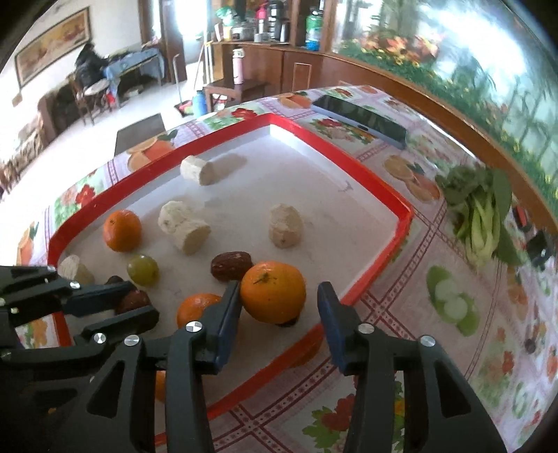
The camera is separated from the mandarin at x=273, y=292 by 10 centimeters.
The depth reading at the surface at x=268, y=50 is 97 centimeters.
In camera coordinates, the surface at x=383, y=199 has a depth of 18 centimeters.
